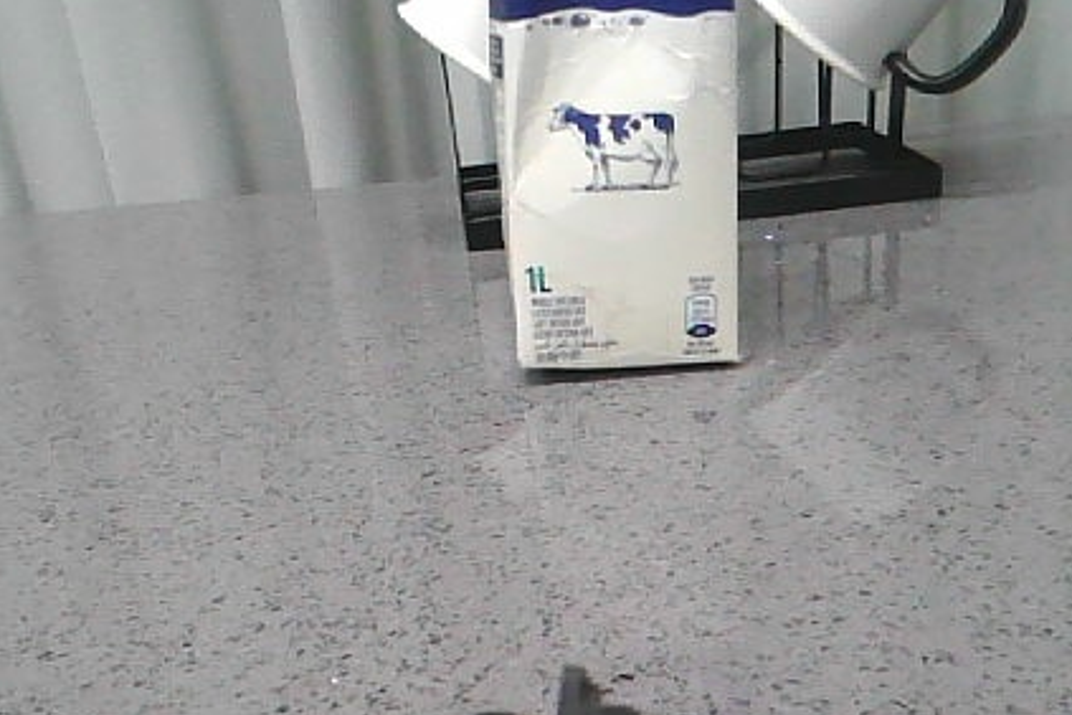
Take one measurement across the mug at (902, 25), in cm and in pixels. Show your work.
Actual size ≈ 9.9 cm
Edges: (781, 25), (1020, 25)
Size in the image = 1020 - 781 = 239 px
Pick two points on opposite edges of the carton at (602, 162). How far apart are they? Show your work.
Actual size ≈ 7.3 cm
Edges: (500, 162), (736, 162)
Size in the image = 736 - 500 = 236 px
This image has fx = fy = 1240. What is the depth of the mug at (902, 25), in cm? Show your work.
Depth = focal length * actual size / size in the image = 1240 * 9.9 / 239 = 51.4 cm
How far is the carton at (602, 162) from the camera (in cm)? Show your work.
Depth = focal length * actual size / size in the image = 1240 * 7.3 / 236 = 38.4 cm
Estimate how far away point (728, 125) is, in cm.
38.3
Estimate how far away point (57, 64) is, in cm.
73.3
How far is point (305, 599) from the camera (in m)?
0.306
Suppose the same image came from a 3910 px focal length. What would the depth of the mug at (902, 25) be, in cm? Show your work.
Depth = focal length * actual size / size in the image = 3910 * 9.9 / 239 = 162.0 cm
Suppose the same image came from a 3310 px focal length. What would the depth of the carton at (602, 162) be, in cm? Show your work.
Depth = focal length * actual size / size in the image = 3310 * 7.3 / 236 = 102.4 cm
